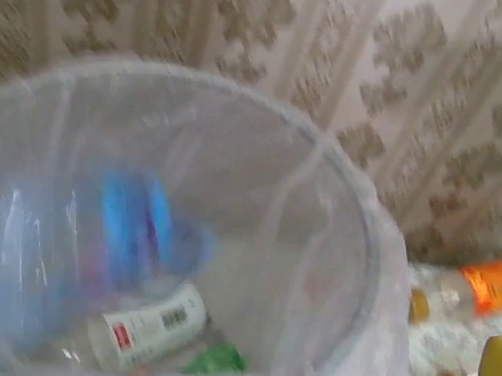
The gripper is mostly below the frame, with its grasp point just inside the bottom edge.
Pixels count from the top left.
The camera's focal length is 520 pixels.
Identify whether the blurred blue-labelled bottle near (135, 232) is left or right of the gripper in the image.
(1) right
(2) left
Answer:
(2)
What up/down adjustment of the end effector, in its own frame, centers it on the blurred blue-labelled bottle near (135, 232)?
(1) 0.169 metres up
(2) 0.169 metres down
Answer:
(2)
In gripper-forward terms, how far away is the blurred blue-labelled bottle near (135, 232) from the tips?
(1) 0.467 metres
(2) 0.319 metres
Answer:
(2)
